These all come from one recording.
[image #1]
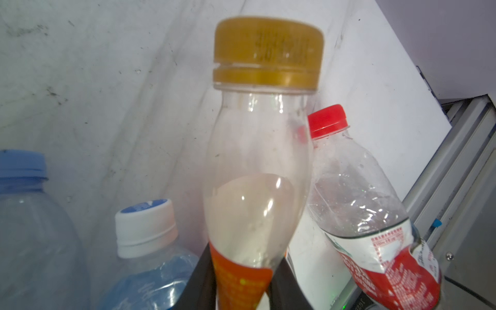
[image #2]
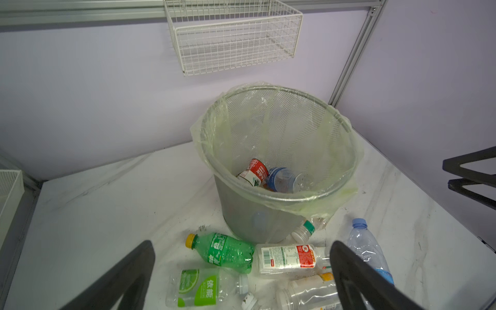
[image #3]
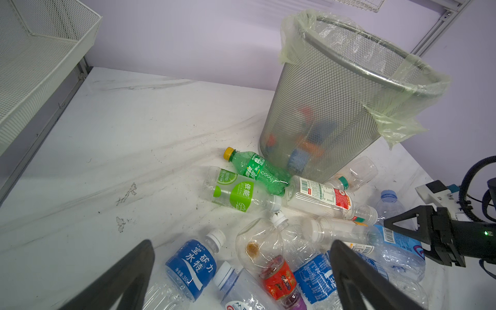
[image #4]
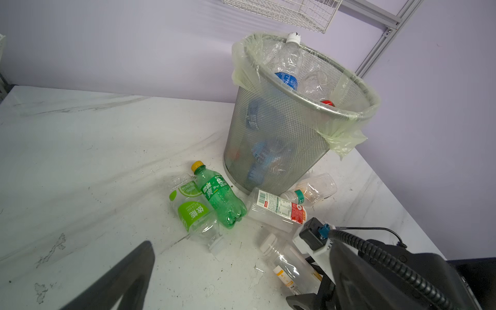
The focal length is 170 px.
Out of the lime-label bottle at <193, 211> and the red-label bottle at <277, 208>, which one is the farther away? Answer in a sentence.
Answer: The red-label bottle is the more distant one.
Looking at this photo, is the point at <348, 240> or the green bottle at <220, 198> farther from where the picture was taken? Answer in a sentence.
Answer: The green bottle at <220, 198> is further away.
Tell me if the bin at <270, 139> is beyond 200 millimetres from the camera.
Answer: yes
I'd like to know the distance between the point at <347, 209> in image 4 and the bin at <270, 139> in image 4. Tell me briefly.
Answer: Looks like 381 millimetres.
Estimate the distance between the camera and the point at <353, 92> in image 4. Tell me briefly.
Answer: Around 375 millimetres.
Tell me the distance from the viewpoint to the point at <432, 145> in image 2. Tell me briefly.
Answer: 581 millimetres, roughly.
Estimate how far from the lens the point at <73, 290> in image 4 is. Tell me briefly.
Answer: Estimated at 260 millimetres.
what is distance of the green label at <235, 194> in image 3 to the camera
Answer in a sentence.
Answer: Its depth is about 331 millimetres.
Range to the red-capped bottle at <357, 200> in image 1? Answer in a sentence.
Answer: It's roughly 129 millimetres from the lens.
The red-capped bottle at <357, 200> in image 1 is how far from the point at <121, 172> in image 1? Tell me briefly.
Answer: 174 millimetres
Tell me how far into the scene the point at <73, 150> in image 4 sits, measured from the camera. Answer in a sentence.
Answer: The camera is 388 millimetres from the point at <73, 150> in image 4.
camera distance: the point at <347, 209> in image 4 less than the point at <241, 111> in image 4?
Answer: no
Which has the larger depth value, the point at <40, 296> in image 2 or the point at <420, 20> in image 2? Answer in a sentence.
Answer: The point at <420, 20> in image 2 is farther.
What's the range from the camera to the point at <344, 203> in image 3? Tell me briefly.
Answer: Close to 369 millimetres.
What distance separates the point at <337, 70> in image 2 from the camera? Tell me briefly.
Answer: Roughly 759 millimetres from the viewpoint.
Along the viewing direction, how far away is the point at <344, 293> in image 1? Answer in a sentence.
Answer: It's about 178 millimetres away.
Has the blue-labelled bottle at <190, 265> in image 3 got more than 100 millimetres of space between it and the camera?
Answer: yes
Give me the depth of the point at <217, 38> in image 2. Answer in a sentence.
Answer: That's 476 millimetres.
